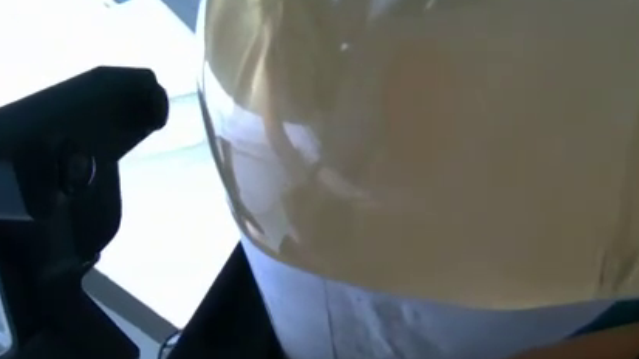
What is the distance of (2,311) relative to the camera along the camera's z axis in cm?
16.4

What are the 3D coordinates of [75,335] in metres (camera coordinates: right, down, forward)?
(-0.087, 0.056, 0.189)

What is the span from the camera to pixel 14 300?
16.4 centimetres

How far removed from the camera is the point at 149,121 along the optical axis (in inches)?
7.20

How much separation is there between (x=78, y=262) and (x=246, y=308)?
0.363 ft

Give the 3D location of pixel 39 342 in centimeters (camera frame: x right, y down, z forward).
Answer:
(-9.4, 5.5, 17.9)

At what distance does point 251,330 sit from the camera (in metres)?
0.085

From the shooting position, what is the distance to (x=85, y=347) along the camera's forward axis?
0.192 meters

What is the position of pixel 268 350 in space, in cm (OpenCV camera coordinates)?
(-0.8, 2.8, 8.3)

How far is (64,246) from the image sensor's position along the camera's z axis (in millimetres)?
167

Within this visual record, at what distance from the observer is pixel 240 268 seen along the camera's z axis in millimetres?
97

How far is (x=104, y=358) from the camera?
0.197m

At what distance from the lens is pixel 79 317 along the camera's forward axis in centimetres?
19.1
